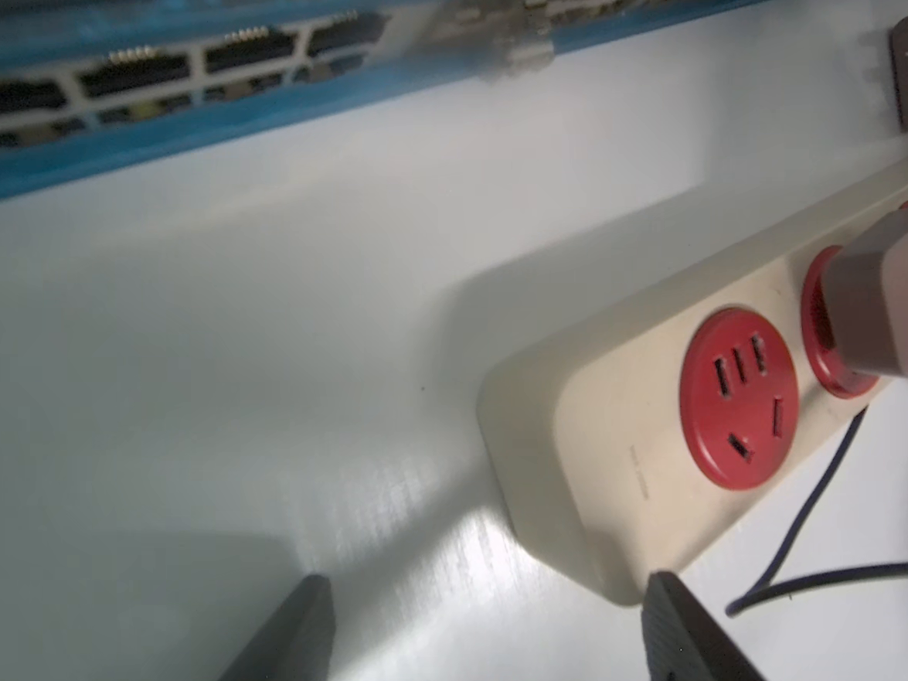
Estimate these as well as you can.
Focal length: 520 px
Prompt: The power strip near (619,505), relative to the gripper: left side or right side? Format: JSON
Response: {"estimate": "right"}

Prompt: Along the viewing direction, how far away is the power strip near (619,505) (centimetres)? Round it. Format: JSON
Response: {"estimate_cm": 10}

